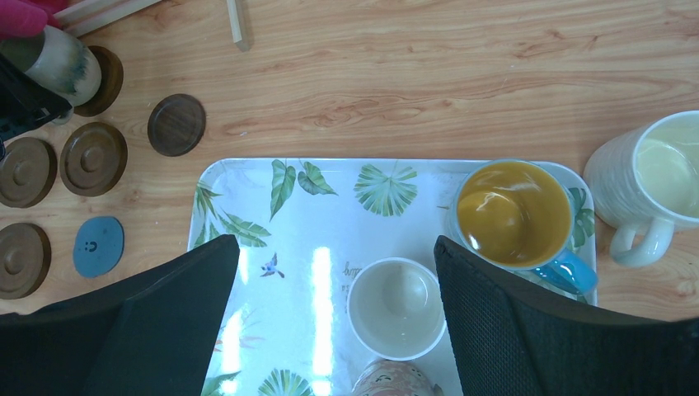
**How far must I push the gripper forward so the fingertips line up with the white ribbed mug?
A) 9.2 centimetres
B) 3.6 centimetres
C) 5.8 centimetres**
A

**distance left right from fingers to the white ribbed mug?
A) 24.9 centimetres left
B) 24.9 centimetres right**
B

